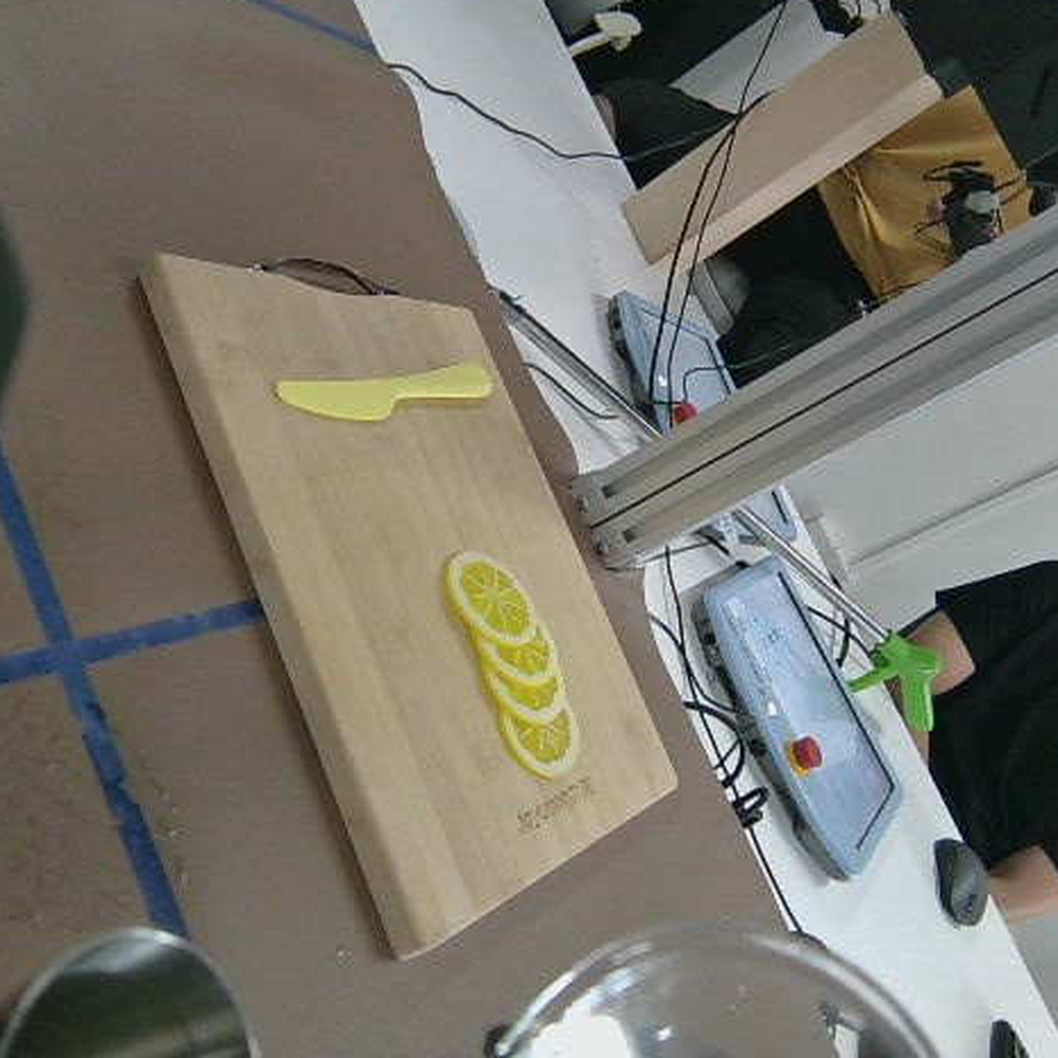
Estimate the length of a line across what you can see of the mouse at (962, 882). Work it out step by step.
True size ~ 9.1 cm
Endpoints: (962, 843), (962, 925)
Apparent size = 925 - 843 = 82 px
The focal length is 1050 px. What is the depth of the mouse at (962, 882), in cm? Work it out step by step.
Depth = focal length * true size / apparent size = 1050 * 9.1 / 82 = 116.5 cm
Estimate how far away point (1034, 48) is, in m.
1.112
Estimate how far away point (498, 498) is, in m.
0.609
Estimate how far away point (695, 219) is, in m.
1.317
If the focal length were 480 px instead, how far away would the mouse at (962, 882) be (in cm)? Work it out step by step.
Depth = focal length * true size / apparent size = 480 * 9.1 / 82 = 53.3 cm
